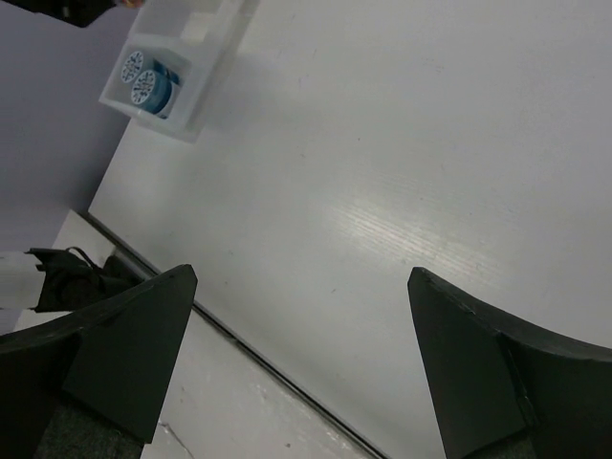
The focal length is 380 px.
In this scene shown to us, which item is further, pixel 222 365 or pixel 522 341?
pixel 222 365

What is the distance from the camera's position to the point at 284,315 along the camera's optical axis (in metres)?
0.440

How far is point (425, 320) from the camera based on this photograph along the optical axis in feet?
0.420

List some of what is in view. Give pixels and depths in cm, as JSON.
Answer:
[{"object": "tray", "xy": [182, 43], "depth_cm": 56.7}, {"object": "rolls", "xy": [143, 81], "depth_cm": 58.7}]

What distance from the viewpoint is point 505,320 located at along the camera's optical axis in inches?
3.56

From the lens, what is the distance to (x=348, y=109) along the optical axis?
1.517 ft

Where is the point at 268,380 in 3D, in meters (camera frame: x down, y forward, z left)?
(0.174, 0.425, 0.053)

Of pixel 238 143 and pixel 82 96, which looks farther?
pixel 82 96

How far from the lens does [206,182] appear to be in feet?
1.856

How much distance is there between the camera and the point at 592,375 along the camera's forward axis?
5.1cm

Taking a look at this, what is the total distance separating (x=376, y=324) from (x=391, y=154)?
185 mm

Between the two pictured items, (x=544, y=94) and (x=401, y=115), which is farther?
(x=401, y=115)

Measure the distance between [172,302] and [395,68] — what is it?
0.406m

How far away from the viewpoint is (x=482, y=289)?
1.111ft

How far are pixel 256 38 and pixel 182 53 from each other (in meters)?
0.117

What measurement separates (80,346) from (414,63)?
444 mm

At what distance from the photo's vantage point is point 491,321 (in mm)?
89

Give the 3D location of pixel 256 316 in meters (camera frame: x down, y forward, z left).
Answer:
(0.109, 0.459, 0.071)
